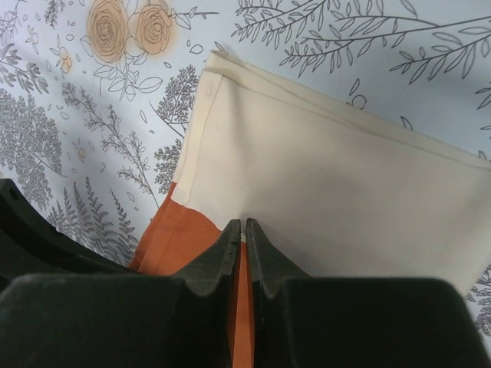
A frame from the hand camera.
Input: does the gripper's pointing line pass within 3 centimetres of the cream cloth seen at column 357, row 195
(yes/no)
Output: no
